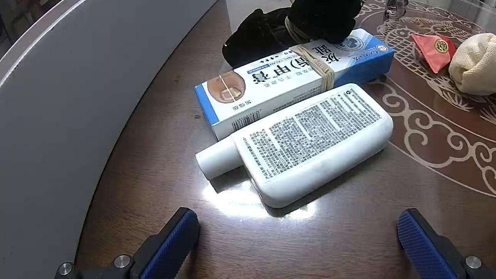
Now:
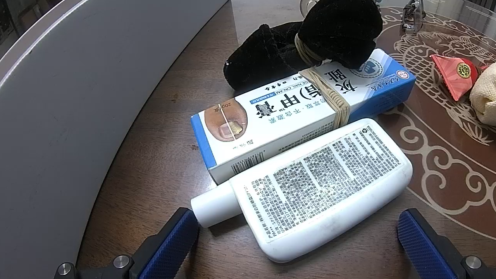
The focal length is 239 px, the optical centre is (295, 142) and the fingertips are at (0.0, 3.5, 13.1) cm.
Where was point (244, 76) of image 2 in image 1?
[241, 53]
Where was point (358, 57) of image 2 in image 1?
[340, 32]
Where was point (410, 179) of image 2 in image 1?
[392, 131]
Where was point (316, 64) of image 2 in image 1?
[304, 42]
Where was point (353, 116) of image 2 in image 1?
[338, 81]
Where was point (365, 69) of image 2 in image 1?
[348, 44]
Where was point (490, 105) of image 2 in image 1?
[466, 74]
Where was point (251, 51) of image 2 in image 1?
[247, 31]
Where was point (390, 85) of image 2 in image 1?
[370, 56]
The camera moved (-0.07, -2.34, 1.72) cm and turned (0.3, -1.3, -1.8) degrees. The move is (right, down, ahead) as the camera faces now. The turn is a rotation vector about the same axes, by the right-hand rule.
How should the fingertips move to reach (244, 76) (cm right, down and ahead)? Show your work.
In image 1: (241, 53)
Lens distortion: too large to triangulate
Depth ≈ 16.5 cm
Right of the camera ≈ -3.7 cm
Down from the camera ≈ -4.7 cm
From the fingertips = (right, down, depth) - fingertips = (-3.7, -4.7, 16.5) - (0.0, 3.5, 13.1) = (-3.7, -8.2, 3.4) cm
Is that point where the fingertips would close? no
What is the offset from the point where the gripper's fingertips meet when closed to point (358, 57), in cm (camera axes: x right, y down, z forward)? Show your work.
In image 1: (340, 32)
Lens distortion: too large to triangulate
Depth ≈ 14.6 cm
Right of the camera ≈ 4.1 cm
Down from the camera ≈ -5.5 cm
From the fingertips = (right, down, depth) - fingertips = (4.1, -5.5, 14.6) - (0.0, 3.5, 13.1) = (4.1, -9.0, 1.5) cm
Is that point where the fingertips would close? no
